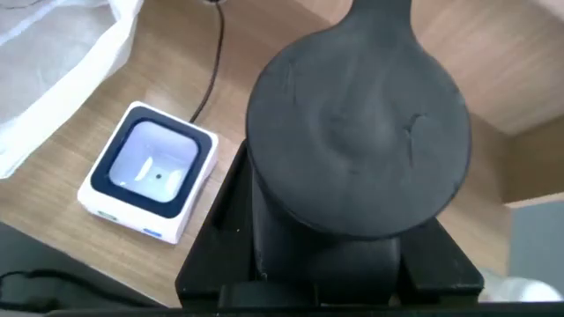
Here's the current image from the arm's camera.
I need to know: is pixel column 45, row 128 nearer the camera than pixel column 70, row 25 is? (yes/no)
yes
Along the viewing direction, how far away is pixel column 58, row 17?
From where the picture was taken, pixel column 58, row 17 is about 36.6 cm away.
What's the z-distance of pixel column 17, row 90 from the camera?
Pixel column 17, row 90 lies at roughly 32.4 cm from the camera.
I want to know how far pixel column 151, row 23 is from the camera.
Pixel column 151, row 23 appears at a camera distance of 39.1 cm.
